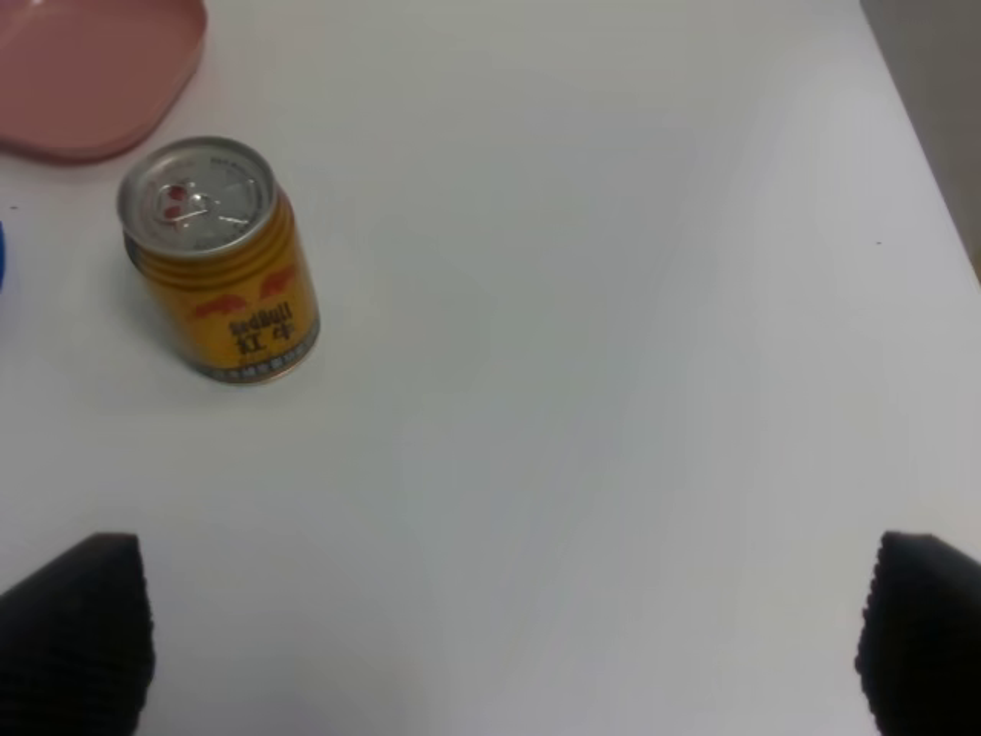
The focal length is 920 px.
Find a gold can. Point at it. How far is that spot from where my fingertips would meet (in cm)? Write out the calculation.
Where the fingertips would meet: pixel (523, 611), depth ≈ 12.0 cm
Gold can: pixel (229, 261), depth ≈ 35.1 cm
Forward = object depth − fingertip depth = 35.1 − 12.0 = 23.1 cm
Right of the fingertips ≈ -10.2 cm
Down from the fingertips ≈ -7.3 cm
Straight-line distance = √(forward² + right² + down²) = √(23.1² + (-10.2)² + (-7.3)²) = 26.3 cm
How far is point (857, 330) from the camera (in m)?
0.435
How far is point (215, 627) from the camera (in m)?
0.359
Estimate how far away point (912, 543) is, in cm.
11.3
